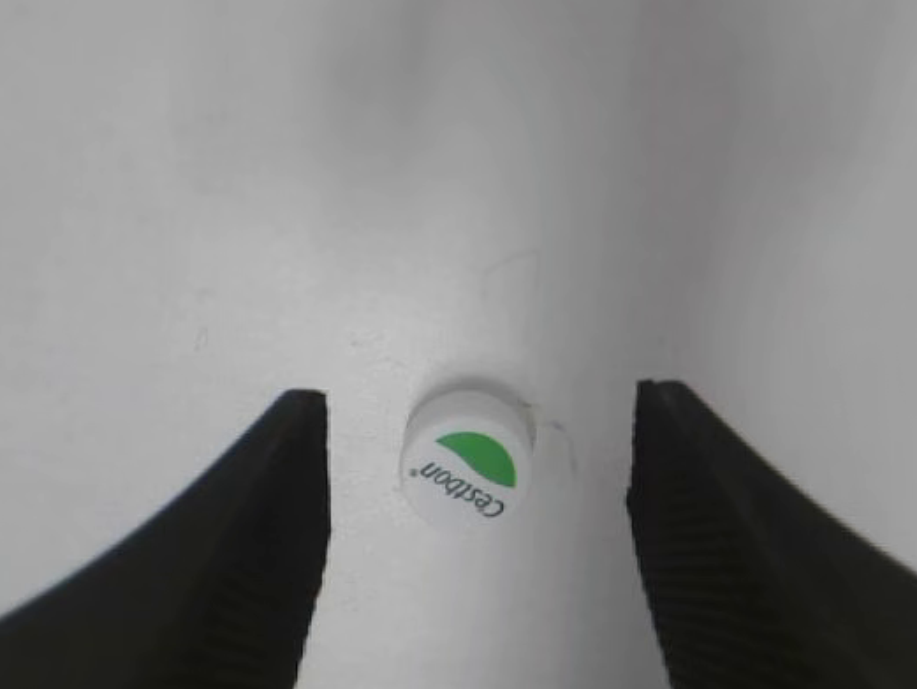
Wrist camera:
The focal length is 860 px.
Prompt: Aligning with the cap at x=467, y=459. Lateral correction? Vertical correction (mm)? No need to be exact.
Response: Shift it 3 millimeters left and 50 millimeters down.

Prompt: Robot, how far forward along the approach axis is the cap at x=467, y=459 from your fingertips (mm)? No need to be exact.
Response: It's 64 millimeters.

